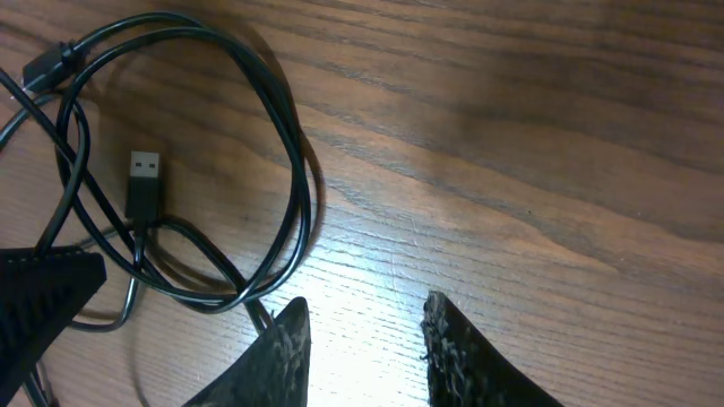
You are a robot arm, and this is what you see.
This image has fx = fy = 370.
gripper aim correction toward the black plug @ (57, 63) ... Left by 15.3 cm / up by 5.8 cm.
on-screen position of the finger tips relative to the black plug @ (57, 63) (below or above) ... Below.
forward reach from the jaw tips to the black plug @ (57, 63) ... 12.2 cm.
